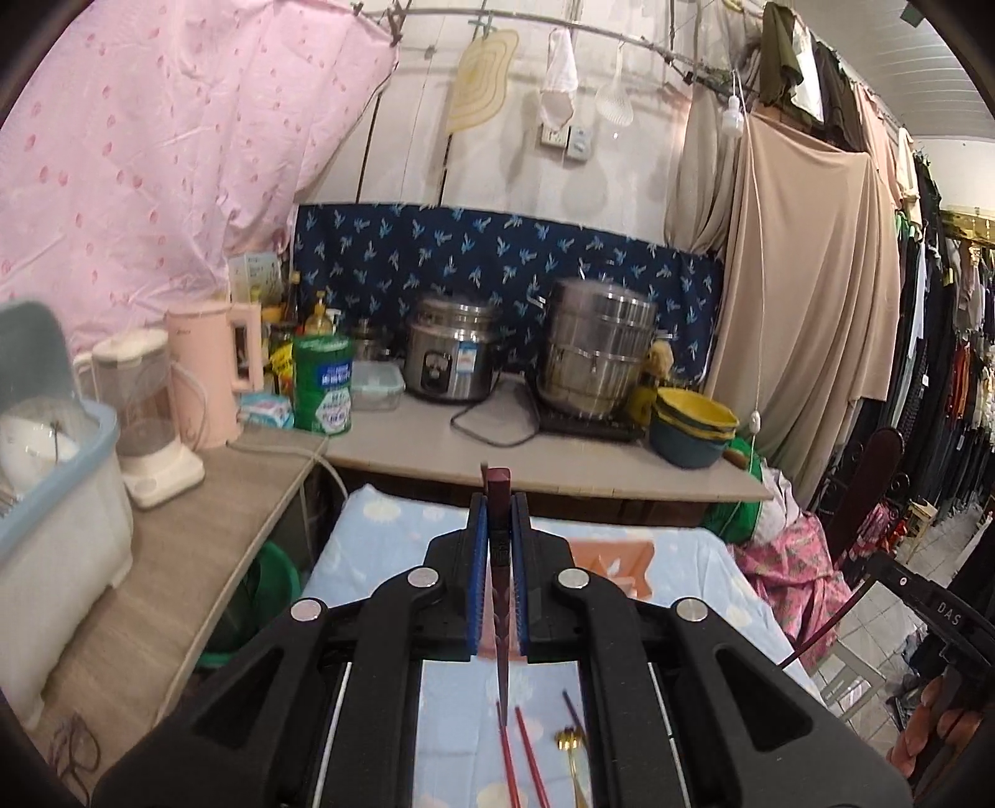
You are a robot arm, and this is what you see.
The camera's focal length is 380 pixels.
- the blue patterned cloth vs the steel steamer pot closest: blue patterned cloth
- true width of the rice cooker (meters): 0.228
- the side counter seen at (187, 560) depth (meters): 0.314
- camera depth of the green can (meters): 0.665
